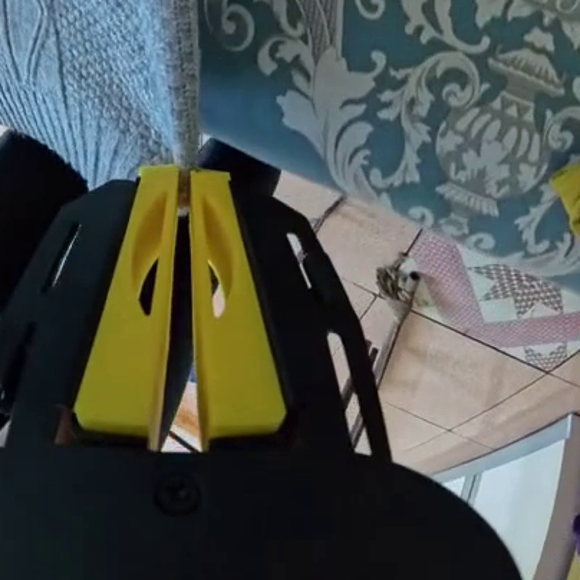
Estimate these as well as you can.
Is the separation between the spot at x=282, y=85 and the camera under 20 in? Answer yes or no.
Yes
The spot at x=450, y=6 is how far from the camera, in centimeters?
20.7
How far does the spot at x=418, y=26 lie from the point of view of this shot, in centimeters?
22.4
